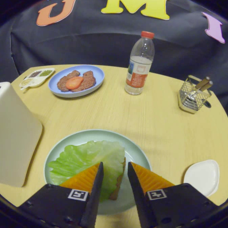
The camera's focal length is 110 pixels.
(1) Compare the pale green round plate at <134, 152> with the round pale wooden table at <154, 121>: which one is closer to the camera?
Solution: The pale green round plate.
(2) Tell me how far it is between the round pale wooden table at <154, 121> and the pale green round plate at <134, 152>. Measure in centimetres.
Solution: 12.2 cm.
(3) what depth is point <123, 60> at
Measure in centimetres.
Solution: 54.1 cm.
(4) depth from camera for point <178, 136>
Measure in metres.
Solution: 0.245 m.
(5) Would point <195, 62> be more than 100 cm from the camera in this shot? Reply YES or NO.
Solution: NO.
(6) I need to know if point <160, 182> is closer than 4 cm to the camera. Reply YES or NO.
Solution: NO.
